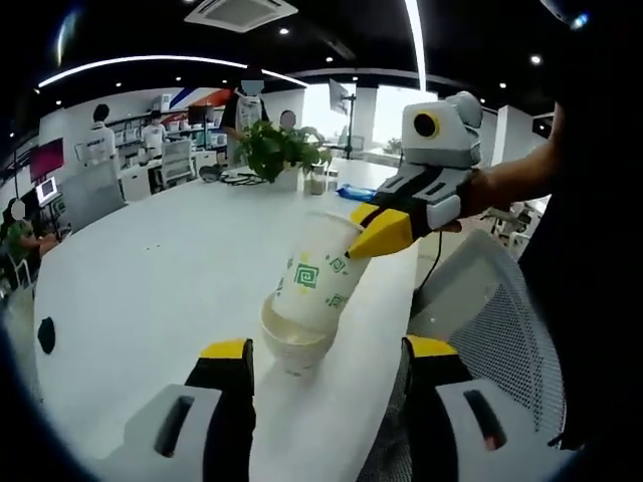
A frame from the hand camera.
If this picture were rotated 90 degrees clockwise, which of the green plant seen at (x=271, y=150) or the white paper cup seen at (x=317, y=283) would be further left? Format: JSON
Answer: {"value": "the white paper cup"}
If two balls were rolled at equal speed straight from the camera, one to the white paper cup seen at (x=317, y=283) and one to the green plant seen at (x=271, y=150), which object would be hit later, the white paper cup seen at (x=317, y=283) or the green plant seen at (x=271, y=150)? Format: JSON
Answer: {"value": "the green plant"}
